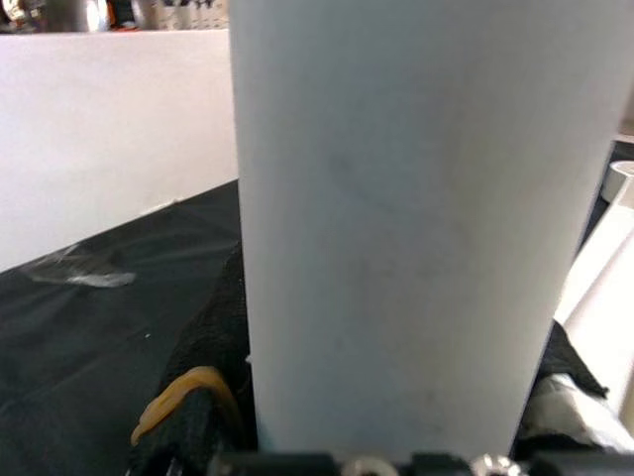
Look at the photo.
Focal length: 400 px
dist point (597,321) to point (96,353)?
A: 8.7 inches
B: 13.2 inches
Answer: B
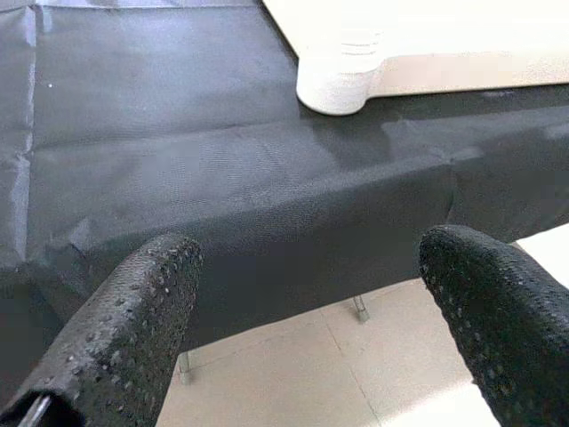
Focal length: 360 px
dist point (93,398) to point (161,106)?
A: 4.4 inches
B: 8.9 inches
C: 2.2 inches
D: 1.1 inches
Answer: B
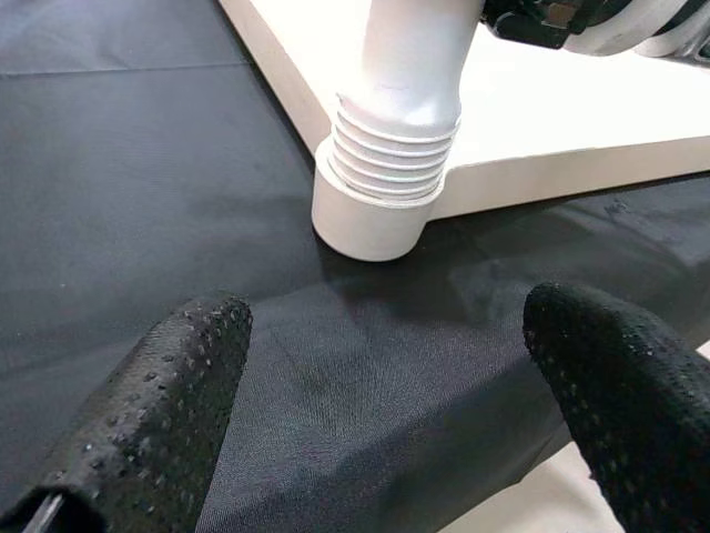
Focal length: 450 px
dist point (82,185) to point (432,500)?
A: 4.8 inches
B: 8.4 inches
Answer: B
